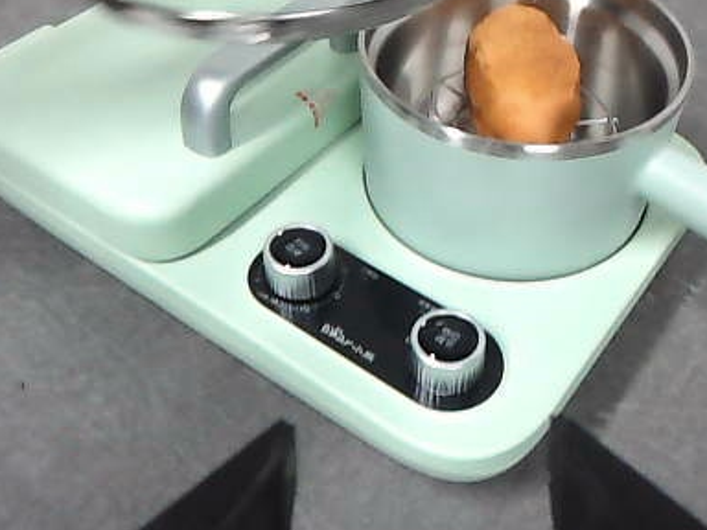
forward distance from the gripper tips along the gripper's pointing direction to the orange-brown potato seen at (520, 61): 28 cm
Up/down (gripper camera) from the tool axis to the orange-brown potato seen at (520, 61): up
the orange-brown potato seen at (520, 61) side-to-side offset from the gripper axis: 5 cm right
